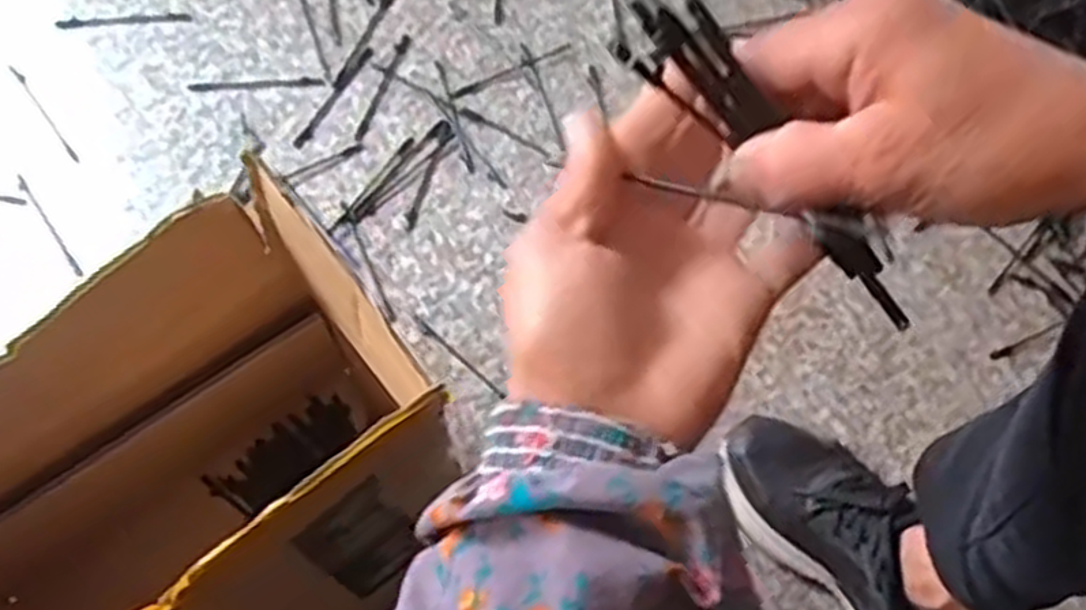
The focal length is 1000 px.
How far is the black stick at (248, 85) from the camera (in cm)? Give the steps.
Opposite edges: (187, 88), (324, 81)
Actual span ≈ 12.1 cm
Span in the image = √((324 - 187)² + (88 - 81)²) = 137 px
Depth = focal length × actual span / span in the image = 1000 × 12.1 / 137 = 88.3 cm
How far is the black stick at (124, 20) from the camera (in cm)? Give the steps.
Opposite edges: (54, 24), (191, 15)
Actual span ≈ 12.4 cm
Span in the image = √((191 - 54)² + (24 - 15)²) = 137 px
Depth = focal length × actual span / span in the image = 1000 × 12.4 / 137 = 90.5 cm
